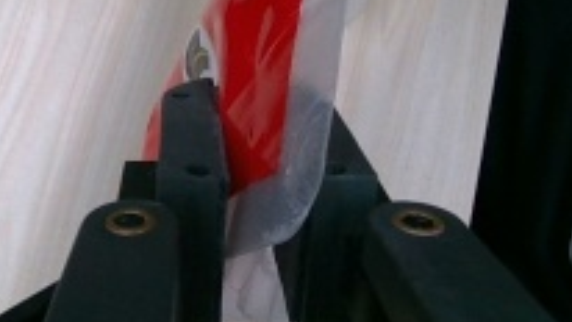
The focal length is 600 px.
Of point (420, 220) and point (106, 79), which is a longer way from the camera? Reply in plain English. Answer: Seen from the camera, of point (420, 220) and point (106, 79) the further one is point (106, 79).
How far back is point (426, 1) relative to point (267, 162), as seen by the camera? Reply in plain English. Answer: Compared with point (267, 162), point (426, 1) is farther from the lens by 28.2 cm.
distance camera point (81, 292)
Reply in plain English. Answer: The estimated depth of point (81, 292) from the camera is 6.1 cm.
What's the depth to point (551, 284)? Reply in plain English. Answer: The camera sees point (551, 284) at a depth of 41.9 cm.
Give the depth of point (453, 54) relative to the camera. Reply in plain English. Answer: The estimated depth of point (453, 54) from the camera is 36.4 cm.
What's the as-the-crow-flies distance from point (426, 1) to point (81, 292)? Reply in plain English. Answer: Measured in 3D, the distance from point (426, 1) to point (81, 292) is 34.4 cm.
